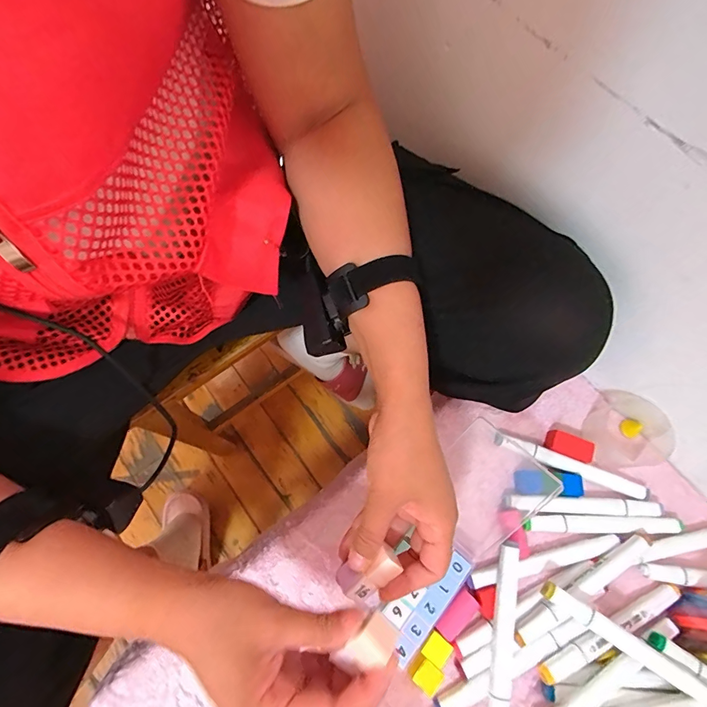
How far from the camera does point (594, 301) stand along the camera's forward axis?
330mm

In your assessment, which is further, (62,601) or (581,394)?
(581,394)

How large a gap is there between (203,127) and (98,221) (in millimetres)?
111

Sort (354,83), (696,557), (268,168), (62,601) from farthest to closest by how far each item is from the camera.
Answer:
1. (696,557)
2. (268,168)
3. (354,83)
4. (62,601)

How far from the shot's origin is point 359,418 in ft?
2.914

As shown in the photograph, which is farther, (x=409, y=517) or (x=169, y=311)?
(x=169, y=311)

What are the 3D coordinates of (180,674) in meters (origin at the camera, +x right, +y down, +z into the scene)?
(-0.145, 0.269, 0.340)

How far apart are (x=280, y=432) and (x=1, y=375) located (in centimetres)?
60.1

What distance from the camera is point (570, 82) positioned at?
0.287 meters

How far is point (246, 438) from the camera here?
2.883 ft

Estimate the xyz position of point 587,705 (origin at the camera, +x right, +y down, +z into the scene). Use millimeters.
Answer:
(189, 284, 328)

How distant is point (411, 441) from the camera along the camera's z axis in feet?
0.889

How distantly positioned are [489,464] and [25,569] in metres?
0.372

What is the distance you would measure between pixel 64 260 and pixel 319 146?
186mm

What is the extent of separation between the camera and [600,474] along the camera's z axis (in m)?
0.401

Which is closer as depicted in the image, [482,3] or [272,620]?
[272,620]

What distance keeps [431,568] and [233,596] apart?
0.440 ft

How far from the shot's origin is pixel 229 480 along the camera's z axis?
85.7cm

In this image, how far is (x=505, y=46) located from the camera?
305mm

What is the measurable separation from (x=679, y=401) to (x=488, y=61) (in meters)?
0.339

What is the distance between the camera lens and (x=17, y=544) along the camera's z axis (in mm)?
250

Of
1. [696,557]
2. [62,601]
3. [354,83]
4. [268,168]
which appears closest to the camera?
[62,601]

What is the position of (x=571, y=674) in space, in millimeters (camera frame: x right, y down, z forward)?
(183, 269, 340)
